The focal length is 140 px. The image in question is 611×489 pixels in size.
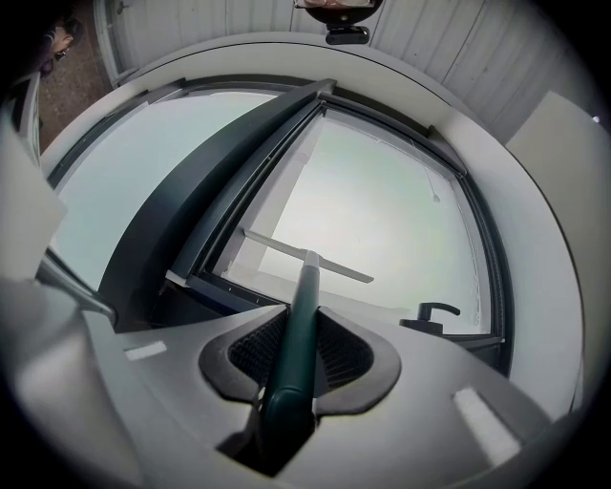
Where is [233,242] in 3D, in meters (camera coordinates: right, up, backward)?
(-0.111, -0.004, -0.212)

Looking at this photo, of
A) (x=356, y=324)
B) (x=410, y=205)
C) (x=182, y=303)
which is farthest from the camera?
(x=410, y=205)

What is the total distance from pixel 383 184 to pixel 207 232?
455 millimetres

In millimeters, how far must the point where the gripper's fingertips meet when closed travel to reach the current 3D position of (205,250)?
133

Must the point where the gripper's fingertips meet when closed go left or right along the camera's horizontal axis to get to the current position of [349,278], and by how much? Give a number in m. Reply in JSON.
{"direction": "right", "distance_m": 0.090}

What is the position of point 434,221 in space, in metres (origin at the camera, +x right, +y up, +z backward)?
(0.426, 0.061, -0.375)

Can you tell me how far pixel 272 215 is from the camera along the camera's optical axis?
281 millimetres

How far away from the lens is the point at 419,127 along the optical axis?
0.801 meters

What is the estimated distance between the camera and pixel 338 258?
0.266m

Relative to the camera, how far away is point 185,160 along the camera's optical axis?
0.171 m

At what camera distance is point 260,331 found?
0.211ft

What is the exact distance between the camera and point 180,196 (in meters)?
0.146

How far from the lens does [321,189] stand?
0.333 m

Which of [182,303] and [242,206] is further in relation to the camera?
[242,206]

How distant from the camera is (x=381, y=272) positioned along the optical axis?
10.54 inches

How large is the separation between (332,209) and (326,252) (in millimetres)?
104

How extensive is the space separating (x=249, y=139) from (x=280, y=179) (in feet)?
0.387

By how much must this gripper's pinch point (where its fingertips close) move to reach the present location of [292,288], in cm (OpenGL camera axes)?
(-1.2, -2.8, -12.4)

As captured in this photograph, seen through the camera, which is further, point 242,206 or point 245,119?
point 245,119

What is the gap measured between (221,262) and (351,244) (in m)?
0.236

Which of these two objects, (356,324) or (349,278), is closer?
(356,324)

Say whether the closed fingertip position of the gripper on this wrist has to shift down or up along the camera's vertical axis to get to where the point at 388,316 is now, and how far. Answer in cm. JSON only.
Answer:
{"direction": "down", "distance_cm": 9.2}

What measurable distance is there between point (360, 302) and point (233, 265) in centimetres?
23.0

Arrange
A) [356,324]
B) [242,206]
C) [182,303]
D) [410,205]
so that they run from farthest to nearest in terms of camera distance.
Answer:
[410,205], [242,206], [182,303], [356,324]

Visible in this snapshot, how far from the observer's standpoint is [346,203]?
32.8 cm

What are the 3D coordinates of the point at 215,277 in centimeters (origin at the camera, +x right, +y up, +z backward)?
(-11.4, -4.8, -16.4)

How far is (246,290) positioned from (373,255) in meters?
0.246
